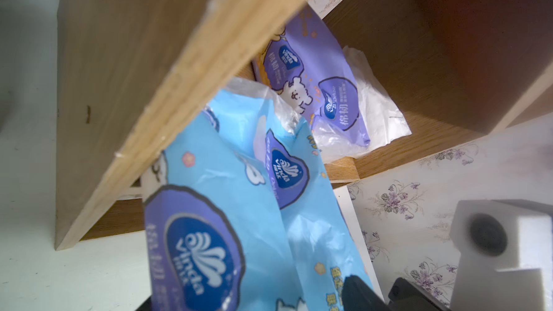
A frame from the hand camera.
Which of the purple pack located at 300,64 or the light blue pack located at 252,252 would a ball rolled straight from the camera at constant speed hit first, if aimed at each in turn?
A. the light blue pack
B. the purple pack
A. the light blue pack
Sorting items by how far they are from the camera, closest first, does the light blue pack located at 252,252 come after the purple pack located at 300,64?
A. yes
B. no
B. no
